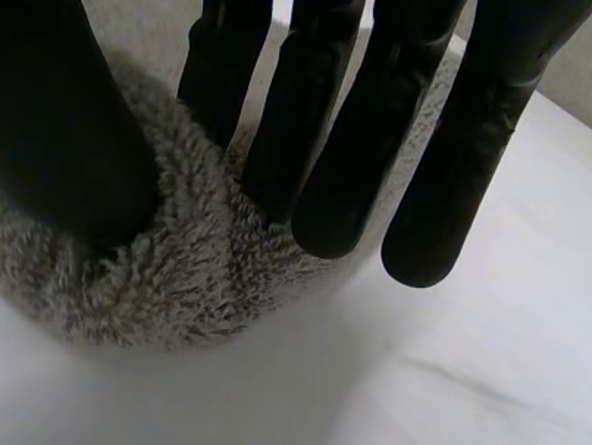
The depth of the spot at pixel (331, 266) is 19 cm.
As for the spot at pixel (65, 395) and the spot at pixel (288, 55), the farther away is the spot at pixel (288, 55).
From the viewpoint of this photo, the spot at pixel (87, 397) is 12 cm away.
